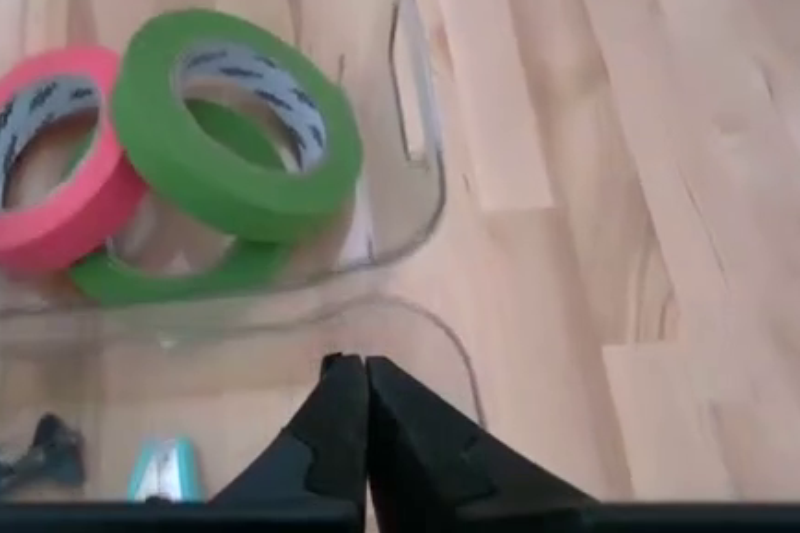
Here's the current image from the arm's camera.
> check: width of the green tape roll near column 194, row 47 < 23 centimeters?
Yes.
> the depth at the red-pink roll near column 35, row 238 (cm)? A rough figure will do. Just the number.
25
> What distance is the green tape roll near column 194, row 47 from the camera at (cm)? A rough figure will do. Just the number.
28
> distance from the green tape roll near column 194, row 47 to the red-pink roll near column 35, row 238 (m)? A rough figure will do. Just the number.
0.11
